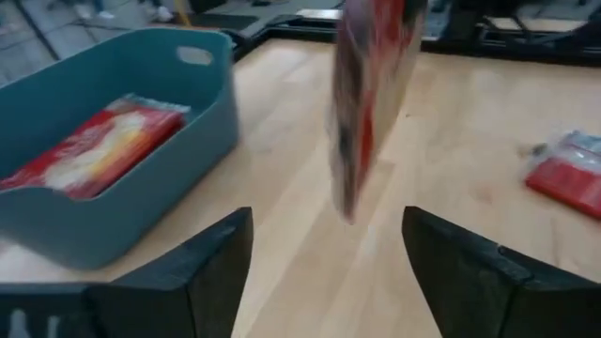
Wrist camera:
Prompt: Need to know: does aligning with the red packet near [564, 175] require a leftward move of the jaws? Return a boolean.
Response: False

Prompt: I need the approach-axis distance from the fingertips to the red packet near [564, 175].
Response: 0.161 meters.

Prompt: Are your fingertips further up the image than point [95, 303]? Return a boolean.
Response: True.

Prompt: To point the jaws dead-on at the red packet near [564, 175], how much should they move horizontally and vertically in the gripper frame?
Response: Right 0.227 meters / down 0.041 meters.

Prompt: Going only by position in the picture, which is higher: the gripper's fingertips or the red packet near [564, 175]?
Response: The red packet near [564, 175].

